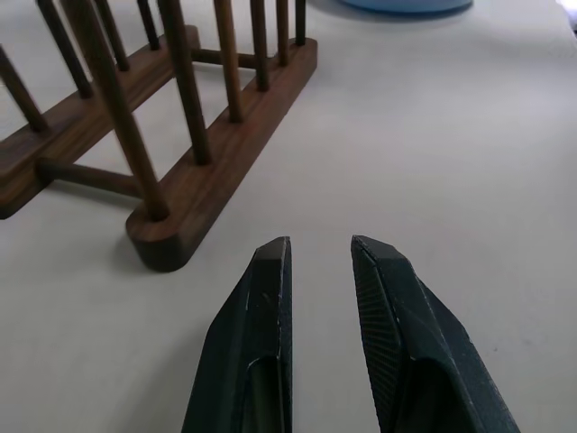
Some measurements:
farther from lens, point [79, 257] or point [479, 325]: Point [79, 257]
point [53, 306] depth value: 5.2 inches
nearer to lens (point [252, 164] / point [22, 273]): Point [22, 273]
